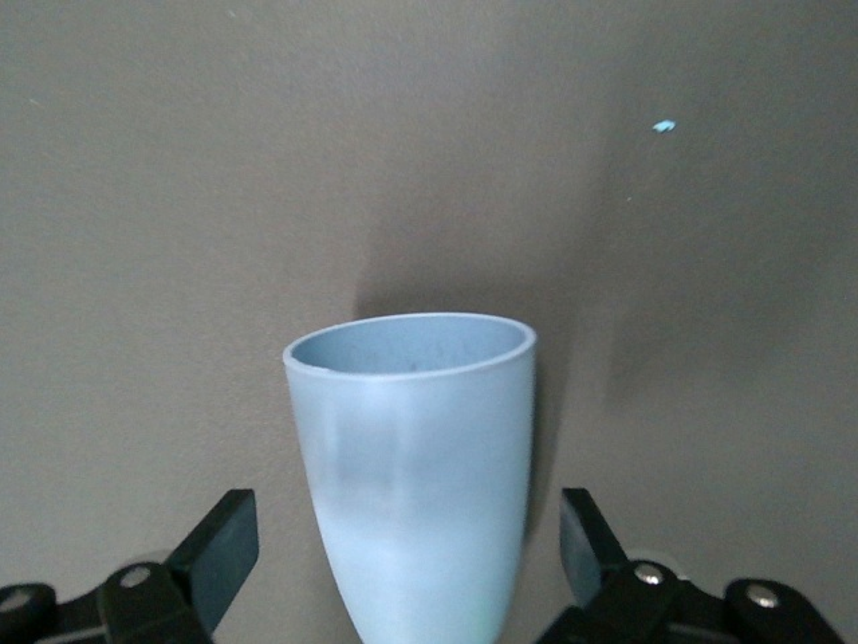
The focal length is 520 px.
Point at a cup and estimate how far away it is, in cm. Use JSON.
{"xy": [412, 405], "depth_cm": 14.3}
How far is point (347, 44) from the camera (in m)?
0.19
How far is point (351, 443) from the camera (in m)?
0.15
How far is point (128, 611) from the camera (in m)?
0.09
